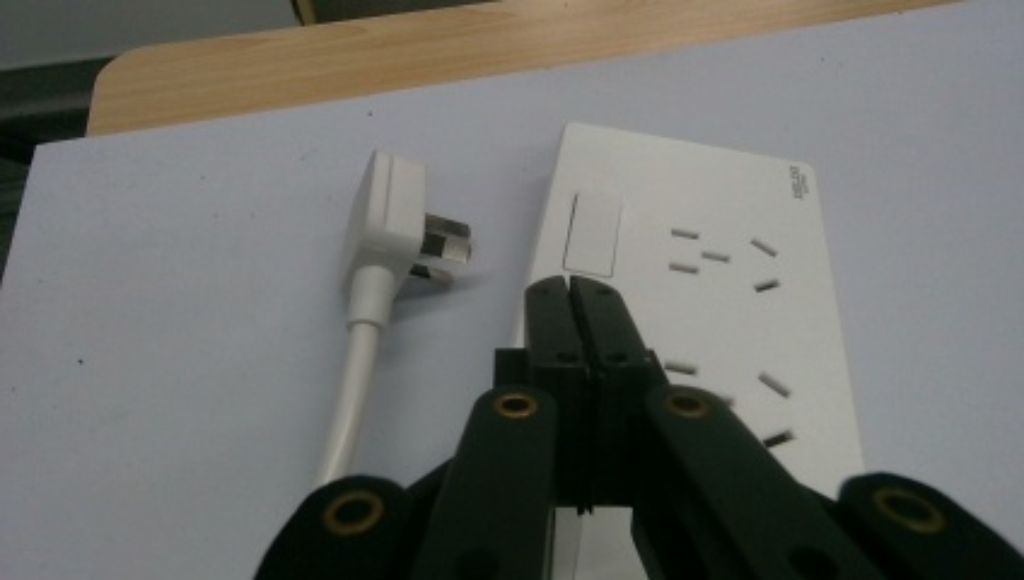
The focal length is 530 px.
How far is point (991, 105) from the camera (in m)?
0.236
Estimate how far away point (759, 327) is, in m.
0.137
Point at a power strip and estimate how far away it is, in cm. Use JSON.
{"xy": [684, 221], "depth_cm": 15.7}
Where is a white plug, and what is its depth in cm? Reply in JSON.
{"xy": [397, 233], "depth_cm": 13.9}
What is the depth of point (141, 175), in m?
0.189
